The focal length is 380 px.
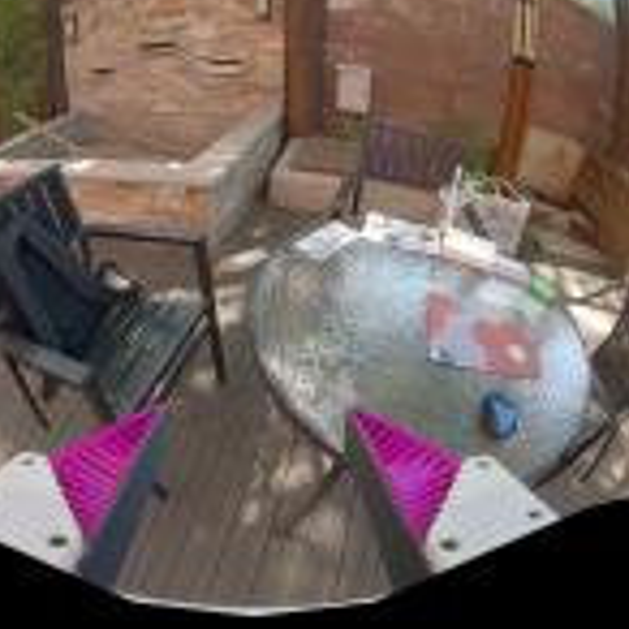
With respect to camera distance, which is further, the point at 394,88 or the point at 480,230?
the point at 394,88

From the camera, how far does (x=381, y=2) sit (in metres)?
2.497

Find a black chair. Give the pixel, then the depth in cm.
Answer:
(84, 303), 95.2 cm

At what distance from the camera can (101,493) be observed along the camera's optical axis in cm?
8.7

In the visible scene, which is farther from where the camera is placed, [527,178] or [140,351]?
[527,178]

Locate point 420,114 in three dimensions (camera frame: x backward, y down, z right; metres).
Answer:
(-3.200, -1.890, 1.100)

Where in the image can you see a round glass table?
(355, 312)

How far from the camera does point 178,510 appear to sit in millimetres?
1050

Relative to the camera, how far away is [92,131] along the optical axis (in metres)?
3.350

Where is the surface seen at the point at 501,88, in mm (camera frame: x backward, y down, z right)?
(-2859, -2104, 1963)

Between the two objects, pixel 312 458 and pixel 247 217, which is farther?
pixel 247 217

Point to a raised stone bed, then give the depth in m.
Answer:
[135, 165], 1.969 m

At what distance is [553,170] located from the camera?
3.141 m

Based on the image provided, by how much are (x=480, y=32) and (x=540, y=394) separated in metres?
3.556

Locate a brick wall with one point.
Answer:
(420, 32)

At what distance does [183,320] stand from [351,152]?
239.5cm

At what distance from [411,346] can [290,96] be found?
305.9 centimetres

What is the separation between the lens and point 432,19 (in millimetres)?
2539

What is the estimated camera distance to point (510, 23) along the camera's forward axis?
2.373 metres

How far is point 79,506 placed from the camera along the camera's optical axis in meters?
0.078

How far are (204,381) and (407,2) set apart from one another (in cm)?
350.3
